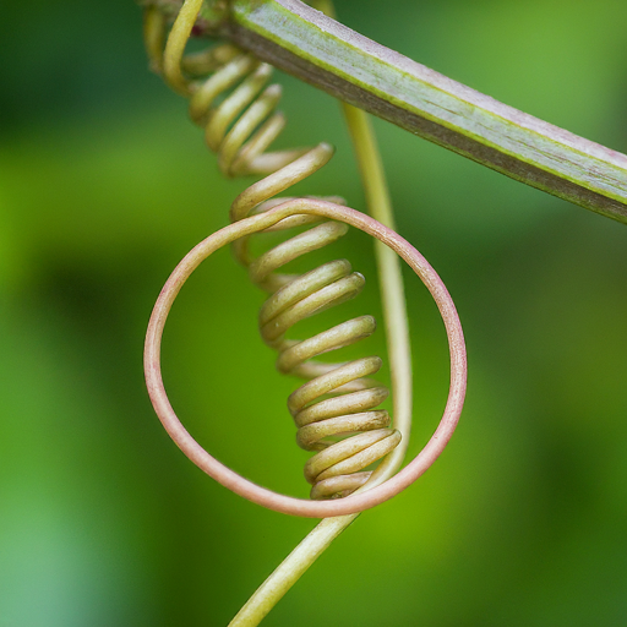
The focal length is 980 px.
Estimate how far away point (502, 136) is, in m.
0.07
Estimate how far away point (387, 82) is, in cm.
7.5
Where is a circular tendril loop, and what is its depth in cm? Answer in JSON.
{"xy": [235, 478], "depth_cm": 7.2}
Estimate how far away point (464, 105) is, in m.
0.07
